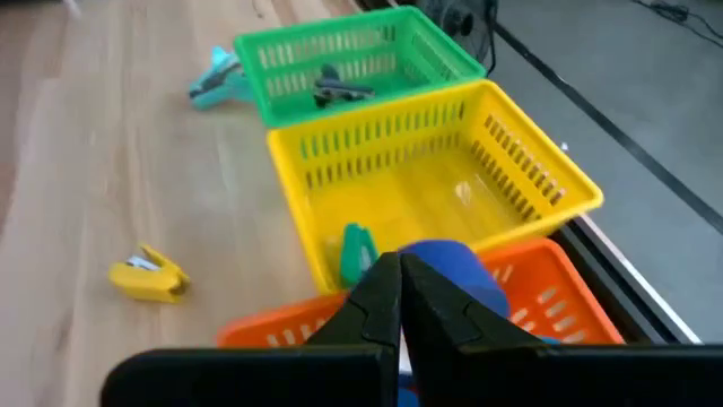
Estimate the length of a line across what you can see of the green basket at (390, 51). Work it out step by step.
Real span ≈ 15.4 cm
Edge pixels: (250, 83), (447, 37)
Span in pixels = √((447 − 250)² + (83 − 37)²) = 202 px
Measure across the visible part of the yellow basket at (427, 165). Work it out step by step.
Real span ≈ 15.3 cm
Edge pixels: (293, 213), (554, 143)
Span in pixels = √((554 − 293)² + (213 − 143)²) = 270 px
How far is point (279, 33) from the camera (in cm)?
28.6
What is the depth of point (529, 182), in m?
0.229
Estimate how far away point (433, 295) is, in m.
0.077
